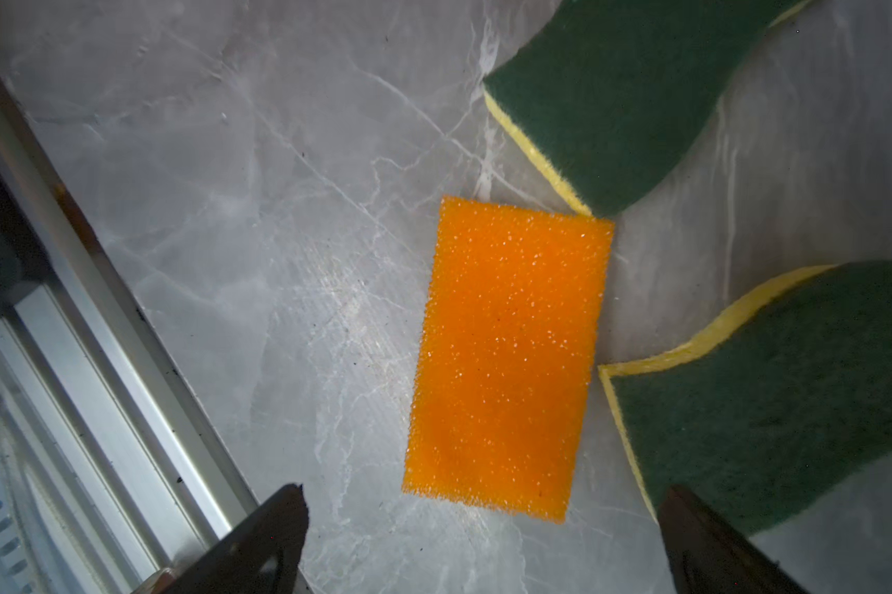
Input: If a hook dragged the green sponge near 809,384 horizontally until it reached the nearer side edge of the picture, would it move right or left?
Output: right
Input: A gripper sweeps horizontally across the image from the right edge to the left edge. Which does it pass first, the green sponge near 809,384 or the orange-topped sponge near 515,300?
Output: the green sponge
